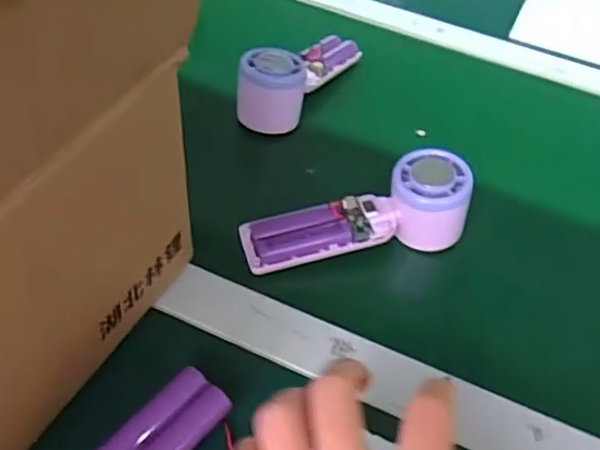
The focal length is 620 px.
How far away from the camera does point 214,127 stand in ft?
1.784

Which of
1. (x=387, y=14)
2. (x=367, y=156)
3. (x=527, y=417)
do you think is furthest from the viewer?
(x=387, y=14)

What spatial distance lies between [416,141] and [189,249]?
244 millimetres

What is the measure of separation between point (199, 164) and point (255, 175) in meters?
0.050

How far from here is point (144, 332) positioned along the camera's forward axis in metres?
0.384

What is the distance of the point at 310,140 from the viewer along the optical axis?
1.802 ft

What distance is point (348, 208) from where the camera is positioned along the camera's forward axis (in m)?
0.445

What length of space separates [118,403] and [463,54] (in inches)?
19.94

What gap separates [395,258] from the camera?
473 millimetres

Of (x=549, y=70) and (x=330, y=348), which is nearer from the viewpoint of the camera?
(x=330, y=348)

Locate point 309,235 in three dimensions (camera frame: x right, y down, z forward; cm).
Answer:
(0.7, 0.7, 42.3)

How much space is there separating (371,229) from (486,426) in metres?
0.151

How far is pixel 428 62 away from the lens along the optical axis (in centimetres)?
66.2

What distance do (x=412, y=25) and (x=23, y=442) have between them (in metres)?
0.570

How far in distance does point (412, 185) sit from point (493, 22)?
15.02 inches

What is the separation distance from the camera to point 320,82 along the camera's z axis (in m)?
0.565

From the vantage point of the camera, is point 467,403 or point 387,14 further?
point 387,14

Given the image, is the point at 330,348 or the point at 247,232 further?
the point at 247,232

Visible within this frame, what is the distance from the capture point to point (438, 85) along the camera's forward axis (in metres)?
0.646

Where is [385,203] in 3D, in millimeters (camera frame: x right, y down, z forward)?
(62, -15, 442)

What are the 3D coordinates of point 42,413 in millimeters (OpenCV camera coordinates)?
(-130, 95, 316)

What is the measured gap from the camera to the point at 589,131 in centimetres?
58.1

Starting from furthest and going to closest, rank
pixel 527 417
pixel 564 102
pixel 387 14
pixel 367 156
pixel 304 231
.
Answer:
1. pixel 387 14
2. pixel 564 102
3. pixel 367 156
4. pixel 304 231
5. pixel 527 417
